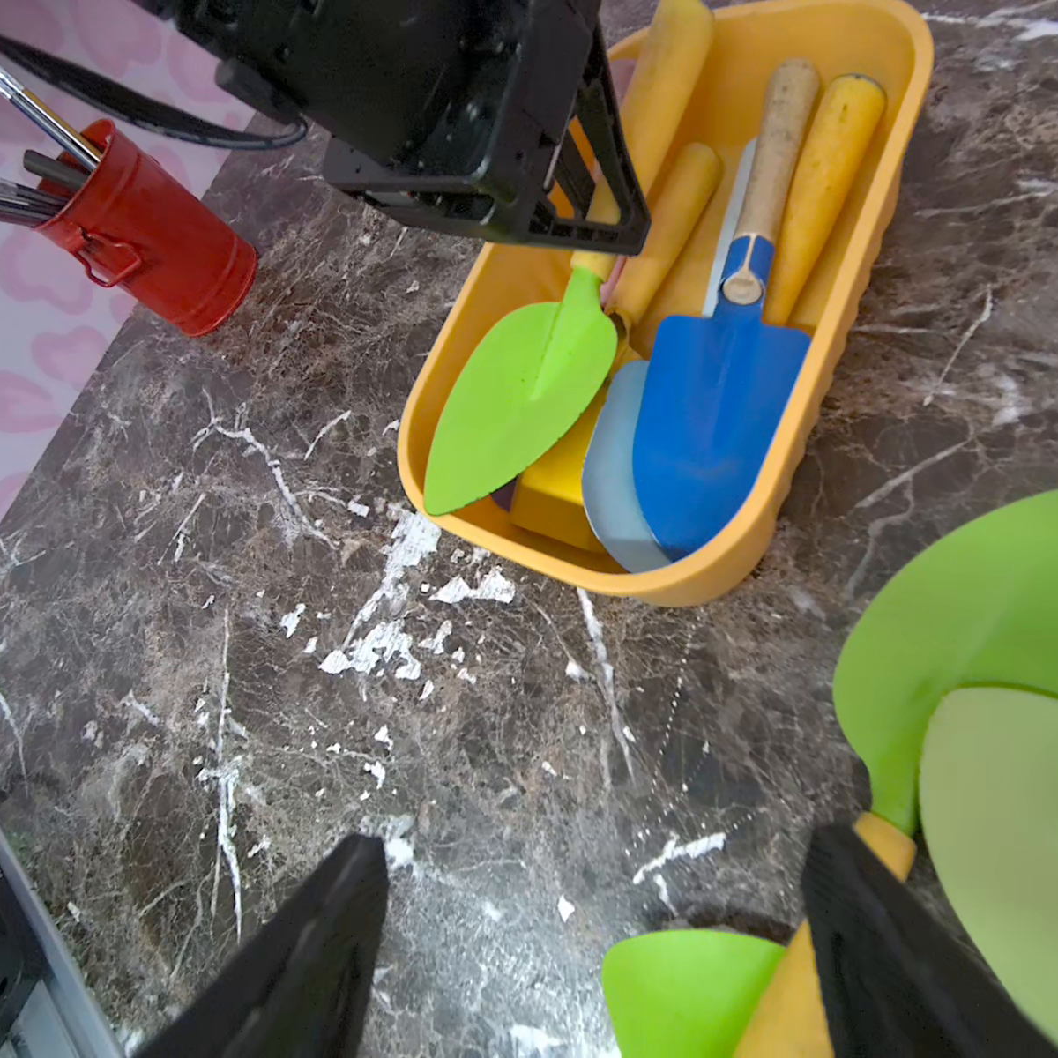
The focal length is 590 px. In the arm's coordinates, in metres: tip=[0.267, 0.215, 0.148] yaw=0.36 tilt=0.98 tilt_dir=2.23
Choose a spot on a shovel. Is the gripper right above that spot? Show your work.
Shovel: at (534, 372)
Spot straight below the gripper: (744, 855)
Offset right in the image ≈ -0.058 m
Offset up in the image ≈ 0.172 m
Image right, in the arm's axes = (cos(yaw), sin(yaw)) = (cos(0.36), sin(0.36)) = (0.936, 0.352)
Image up, in the arm's axes = (-sin(yaw), cos(yaw)) = (-0.352, 0.936)
Move = offset right · image right + offset up · image up = -0.058 · (0.936, 0.352) + 0.172 · (-0.352, 0.936) = (-0.115, 0.141) m
Target = tip + move = (0.267, 0.215) + (-0.115, 0.141) = (0.152, 0.356) m
Distance to move = √((-0.115)² + 0.141²) = 0.182 m
Lined up (within 0.02 m)? 0.182 ≥ 0.02, so no
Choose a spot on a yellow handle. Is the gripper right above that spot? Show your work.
Yellow handle: at (852, 104)
Spot straight below the gripper: (744, 855)
Offset right in the image ≈ 0.082 m
Offset up in the image ≈ 0.253 m
Image right, in the arm's axes = (cos(yaw), sin(yaw)) = (cos(0.36), sin(0.36)) = (0.936, 0.352)
Image up, in the arm's axes = (-sin(yaw), cos(yaw)) = (-0.352, 0.936)
Move = offset right · image right + offset up · image up = 0.082 · (0.936, 0.352) + 0.253 · (-0.352, 0.936) = (-0.012, 0.266) m
Target = tip + move = (0.267, 0.215) + (-0.012, 0.266) = (0.255, 0.481) m
Distance to move = √((-0.012)² + 0.266²) = 0.266 m
Lined up (within 0.02 m)? 0.266 ≥ 0.02, so no
